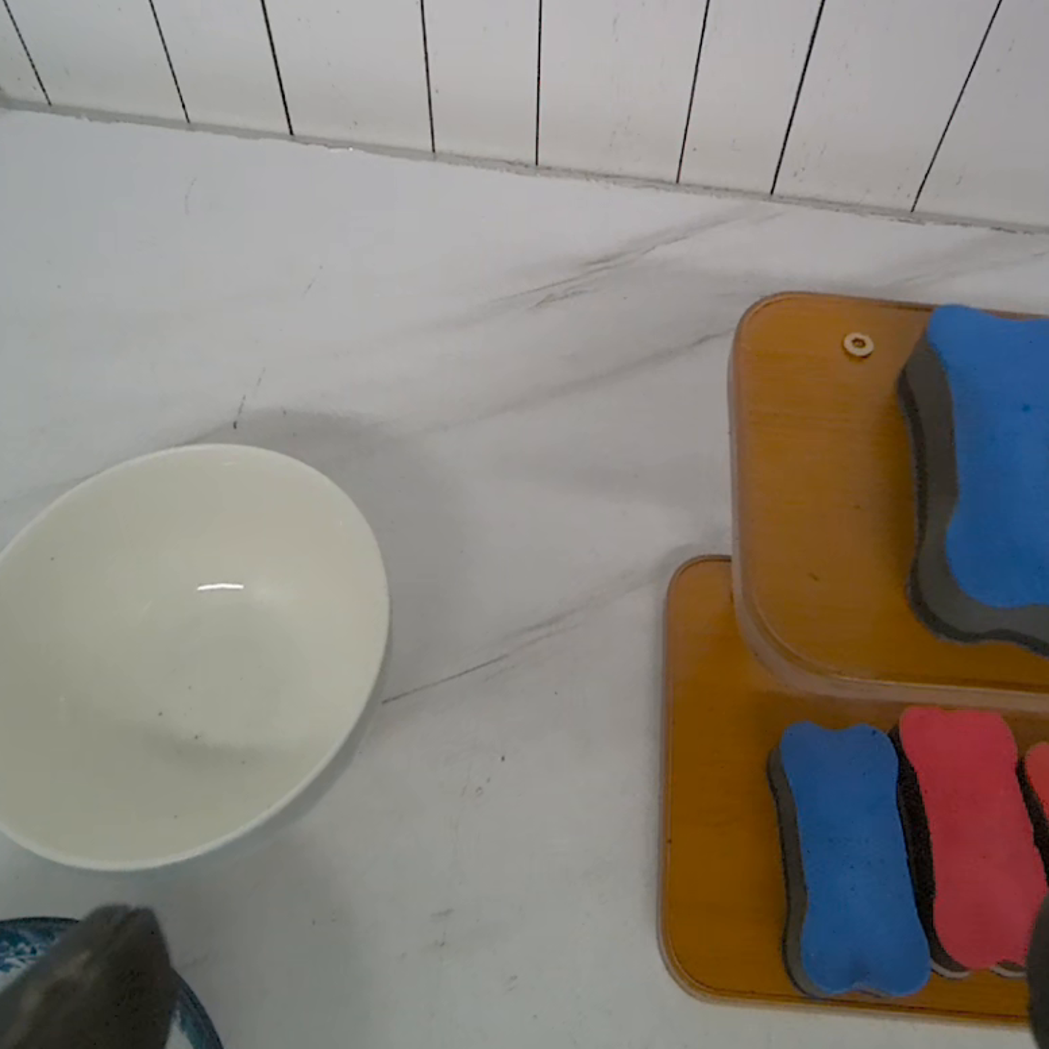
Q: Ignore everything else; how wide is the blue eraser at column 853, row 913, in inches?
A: Approximately 1.4 inches.
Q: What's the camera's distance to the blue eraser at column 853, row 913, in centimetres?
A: It's about 25.4 centimetres away.
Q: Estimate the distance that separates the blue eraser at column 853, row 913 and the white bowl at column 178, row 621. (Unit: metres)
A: The distance is about 0.228 metres.
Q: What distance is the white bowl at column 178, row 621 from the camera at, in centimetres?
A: Somewhere near 30.9 centimetres.
